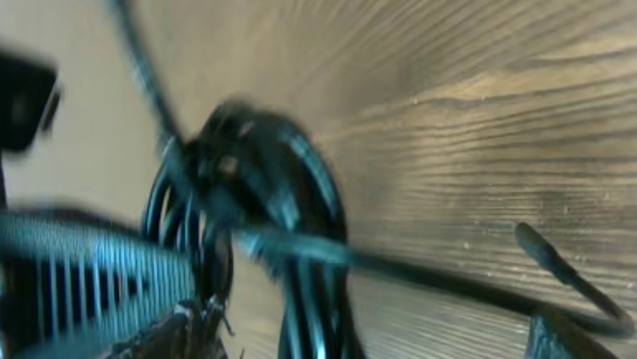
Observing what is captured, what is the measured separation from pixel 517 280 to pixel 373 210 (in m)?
0.124

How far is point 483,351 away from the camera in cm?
26.2

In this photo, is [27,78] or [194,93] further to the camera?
[194,93]

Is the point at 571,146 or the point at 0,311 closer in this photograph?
the point at 0,311

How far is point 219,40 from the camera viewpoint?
66.0 cm

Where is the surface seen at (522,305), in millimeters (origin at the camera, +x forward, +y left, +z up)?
(239, -92, -57)

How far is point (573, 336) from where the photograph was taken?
7.8cm

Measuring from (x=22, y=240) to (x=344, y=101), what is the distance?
23.6 centimetres

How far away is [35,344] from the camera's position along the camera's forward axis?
0.186 m

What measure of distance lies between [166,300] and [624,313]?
164mm

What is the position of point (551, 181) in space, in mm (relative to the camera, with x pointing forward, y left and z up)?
(222, -100, -1)

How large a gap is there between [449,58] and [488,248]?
10.2 cm

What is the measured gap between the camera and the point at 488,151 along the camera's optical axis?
0.255m

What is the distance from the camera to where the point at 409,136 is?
0.313 metres

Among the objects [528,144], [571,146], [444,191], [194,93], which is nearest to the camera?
[571,146]

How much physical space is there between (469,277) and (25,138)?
207 millimetres

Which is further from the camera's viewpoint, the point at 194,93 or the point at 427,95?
the point at 194,93

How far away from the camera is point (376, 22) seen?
343mm

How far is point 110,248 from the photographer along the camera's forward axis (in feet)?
0.613

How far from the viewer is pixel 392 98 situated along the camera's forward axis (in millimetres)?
327

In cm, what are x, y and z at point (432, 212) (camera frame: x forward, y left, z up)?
(29.5, -6.4, -1.8)

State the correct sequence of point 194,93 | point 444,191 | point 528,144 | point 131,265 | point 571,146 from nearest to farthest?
1. point 131,265
2. point 571,146
3. point 528,144
4. point 444,191
5. point 194,93

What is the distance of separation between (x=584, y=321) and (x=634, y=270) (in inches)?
1.27
